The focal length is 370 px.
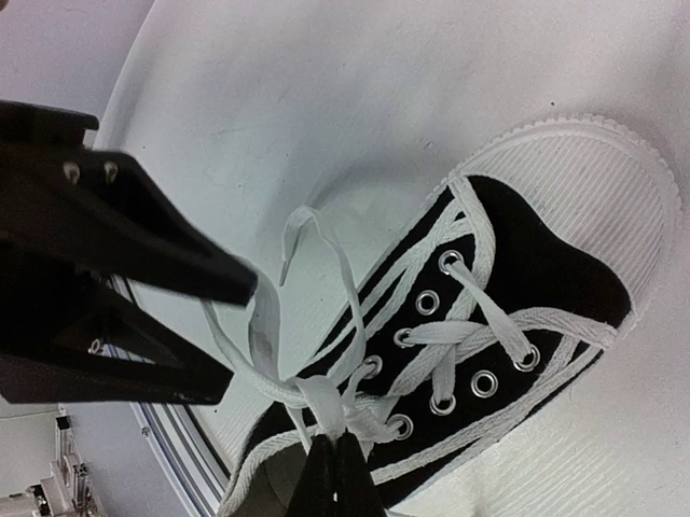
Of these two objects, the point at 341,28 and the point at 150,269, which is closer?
the point at 150,269

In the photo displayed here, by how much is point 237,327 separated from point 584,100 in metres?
0.25

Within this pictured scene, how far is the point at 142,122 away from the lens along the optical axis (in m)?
0.37

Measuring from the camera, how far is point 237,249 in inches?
10.01

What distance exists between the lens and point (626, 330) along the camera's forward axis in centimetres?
9.4

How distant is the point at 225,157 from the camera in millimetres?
267

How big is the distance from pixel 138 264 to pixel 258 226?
158 millimetres

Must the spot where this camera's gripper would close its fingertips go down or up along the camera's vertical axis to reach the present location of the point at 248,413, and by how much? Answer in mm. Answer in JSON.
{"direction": "down", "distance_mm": 59}

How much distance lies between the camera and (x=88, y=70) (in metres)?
0.43

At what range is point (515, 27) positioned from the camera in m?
0.14

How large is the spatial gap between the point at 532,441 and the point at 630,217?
0.349 feet

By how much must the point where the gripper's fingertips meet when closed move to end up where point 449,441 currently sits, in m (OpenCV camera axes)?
(0.033, 0.006, 0.010)

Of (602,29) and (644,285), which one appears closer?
(644,285)

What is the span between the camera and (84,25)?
0.37 meters

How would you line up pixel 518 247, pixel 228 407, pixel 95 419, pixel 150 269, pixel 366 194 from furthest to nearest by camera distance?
pixel 95 419, pixel 228 407, pixel 366 194, pixel 518 247, pixel 150 269

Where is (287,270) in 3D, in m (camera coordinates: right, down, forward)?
(-0.030, 0.007, 0.225)

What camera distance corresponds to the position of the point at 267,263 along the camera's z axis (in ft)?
0.77

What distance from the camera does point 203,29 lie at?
0.31 metres

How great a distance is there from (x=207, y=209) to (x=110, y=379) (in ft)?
0.67

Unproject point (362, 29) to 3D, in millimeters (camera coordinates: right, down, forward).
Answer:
(15, -139, 195)

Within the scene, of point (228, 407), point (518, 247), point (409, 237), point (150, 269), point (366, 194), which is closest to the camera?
point (150, 269)

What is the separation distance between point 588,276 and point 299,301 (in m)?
0.16

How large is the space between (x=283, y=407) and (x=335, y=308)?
0.07 meters

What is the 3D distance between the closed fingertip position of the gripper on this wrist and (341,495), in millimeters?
29

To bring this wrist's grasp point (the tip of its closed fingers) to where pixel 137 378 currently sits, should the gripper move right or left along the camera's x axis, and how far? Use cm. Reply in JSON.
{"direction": "left", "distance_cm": 6.2}

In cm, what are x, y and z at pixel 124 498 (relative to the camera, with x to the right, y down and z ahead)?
(-31.9, 35.8, 41.5)

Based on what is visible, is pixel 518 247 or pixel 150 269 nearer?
pixel 150 269
